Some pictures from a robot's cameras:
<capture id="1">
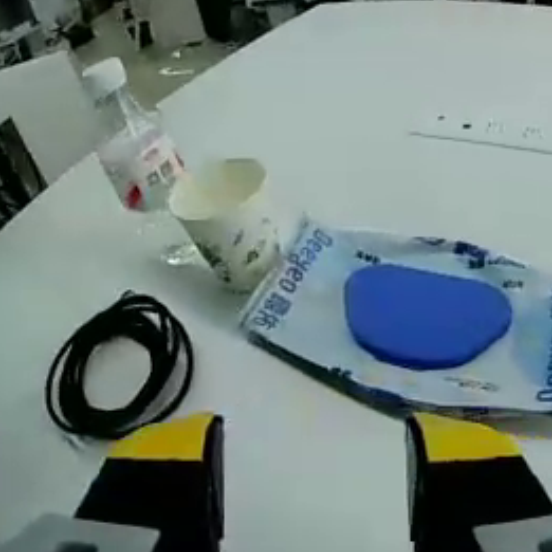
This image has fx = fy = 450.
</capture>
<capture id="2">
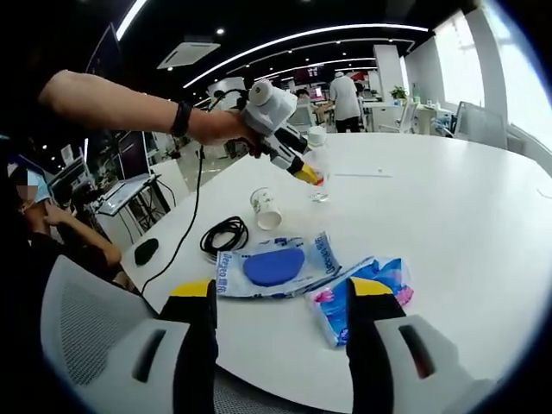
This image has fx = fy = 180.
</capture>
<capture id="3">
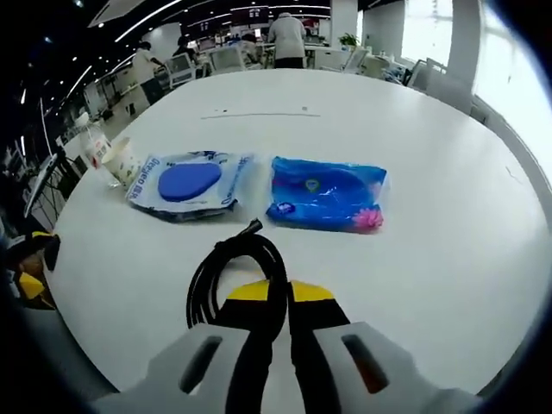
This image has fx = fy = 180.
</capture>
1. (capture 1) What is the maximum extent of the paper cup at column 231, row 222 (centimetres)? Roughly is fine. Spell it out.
nine centimetres
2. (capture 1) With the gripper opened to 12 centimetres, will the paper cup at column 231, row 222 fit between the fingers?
yes
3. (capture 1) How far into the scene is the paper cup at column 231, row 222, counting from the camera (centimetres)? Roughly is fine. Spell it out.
twenty-eight centimetres
